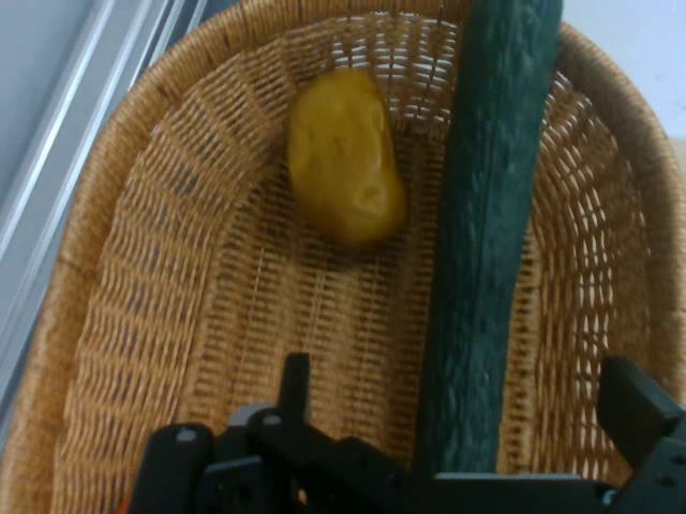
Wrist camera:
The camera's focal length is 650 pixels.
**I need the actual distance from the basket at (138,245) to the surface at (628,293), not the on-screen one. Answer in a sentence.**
Between the basket at (138,245) and the surface at (628,293), the distance is 228 mm.

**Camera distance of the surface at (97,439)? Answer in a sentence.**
Looking through the camera, the surface at (97,439) is about 294 mm away.

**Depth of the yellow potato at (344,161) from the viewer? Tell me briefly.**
The depth of the yellow potato at (344,161) is 314 mm.

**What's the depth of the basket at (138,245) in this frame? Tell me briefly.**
The depth of the basket at (138,245) is 321 mm.

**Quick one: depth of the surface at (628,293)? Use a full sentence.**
The distance between the camera and the surface at (628,293) comes out to 280 mm.

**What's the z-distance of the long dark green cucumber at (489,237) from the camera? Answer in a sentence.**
From the viewpoint of this photo, the long dark green cucumber at (489,237) is 268 mm away.

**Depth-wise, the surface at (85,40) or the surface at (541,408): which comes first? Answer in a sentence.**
Out of the surface at (85,40) and the surface at (541,408), closest to the camera is the surface at (541,408).

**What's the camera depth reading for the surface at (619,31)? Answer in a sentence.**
Seen from the camera, the surface at (619,31) lies at a depth of 372 mm.

